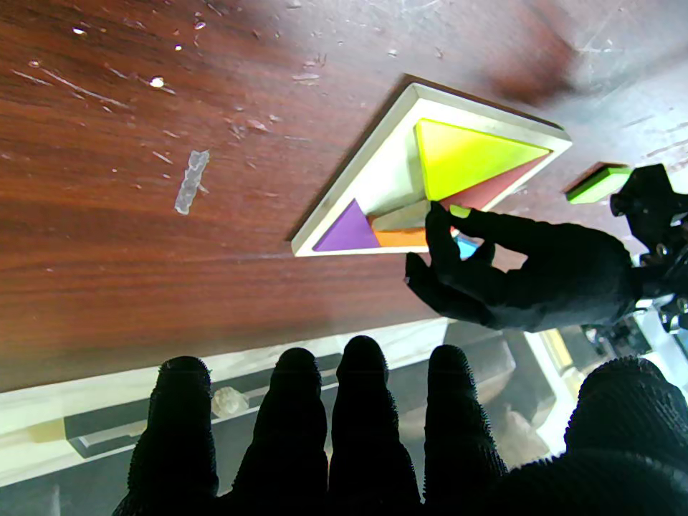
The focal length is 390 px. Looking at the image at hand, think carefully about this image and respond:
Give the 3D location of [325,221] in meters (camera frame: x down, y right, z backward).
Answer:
(-0.026, -0.013, -0.281)

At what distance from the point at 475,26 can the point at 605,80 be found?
124 mm

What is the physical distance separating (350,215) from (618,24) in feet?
0.63

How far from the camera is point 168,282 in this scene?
0.32 m

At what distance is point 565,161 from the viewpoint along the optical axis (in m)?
0.33

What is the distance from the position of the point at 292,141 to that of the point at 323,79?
42mm

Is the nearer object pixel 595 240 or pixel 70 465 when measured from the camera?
pixel 595 240

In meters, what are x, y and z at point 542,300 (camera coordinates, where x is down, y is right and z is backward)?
(0.026, 0.123, -0.236)

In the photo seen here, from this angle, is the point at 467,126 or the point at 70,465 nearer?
the point at 467,126

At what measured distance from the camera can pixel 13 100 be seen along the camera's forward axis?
5.89 inches

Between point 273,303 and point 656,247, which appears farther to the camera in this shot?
point 273,303

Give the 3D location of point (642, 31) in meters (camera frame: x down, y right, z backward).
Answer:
(-0.127, 0.168, -0.209)

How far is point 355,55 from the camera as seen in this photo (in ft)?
0.57

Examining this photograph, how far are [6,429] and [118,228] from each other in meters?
0.34

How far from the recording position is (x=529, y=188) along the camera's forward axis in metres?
0.36

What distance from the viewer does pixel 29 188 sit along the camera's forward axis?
189mm

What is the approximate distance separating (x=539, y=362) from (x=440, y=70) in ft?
3.26

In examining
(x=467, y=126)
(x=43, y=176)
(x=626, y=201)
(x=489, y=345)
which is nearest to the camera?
(x=43, y=176)

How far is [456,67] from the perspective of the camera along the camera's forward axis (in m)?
0.20

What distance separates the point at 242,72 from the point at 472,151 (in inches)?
6.28

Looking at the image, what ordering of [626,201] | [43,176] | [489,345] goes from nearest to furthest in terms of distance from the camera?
[43,176] → [626,201] → [489,345]

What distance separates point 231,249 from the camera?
0.975 ft

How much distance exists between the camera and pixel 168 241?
10.36 inches
